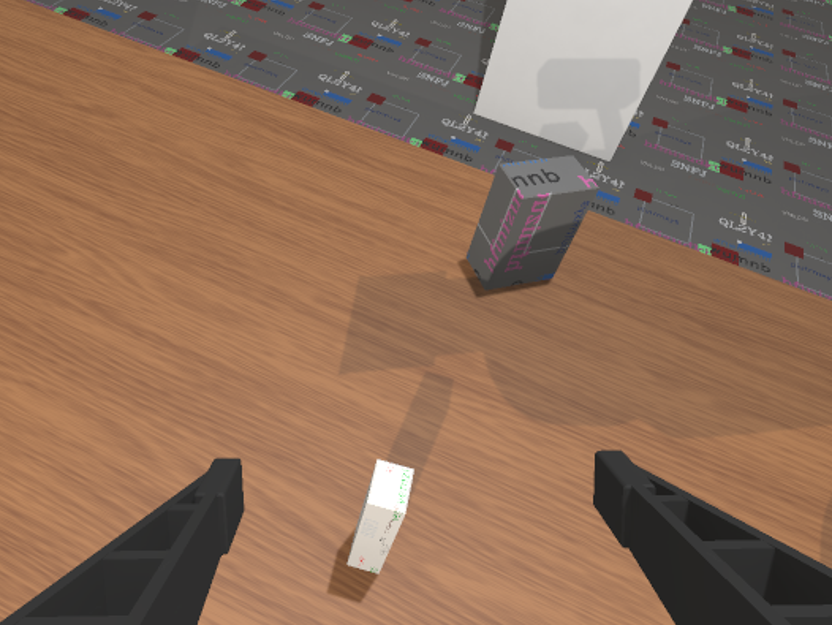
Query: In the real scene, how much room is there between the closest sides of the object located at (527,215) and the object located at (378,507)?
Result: 15.1 cm
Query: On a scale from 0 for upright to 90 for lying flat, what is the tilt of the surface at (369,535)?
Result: 0 deg
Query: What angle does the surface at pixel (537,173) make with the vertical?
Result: 90 deg
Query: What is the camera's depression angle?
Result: 50 deg
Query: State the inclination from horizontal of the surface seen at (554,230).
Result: 90 deg
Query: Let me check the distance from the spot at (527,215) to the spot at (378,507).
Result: 17.3 cm
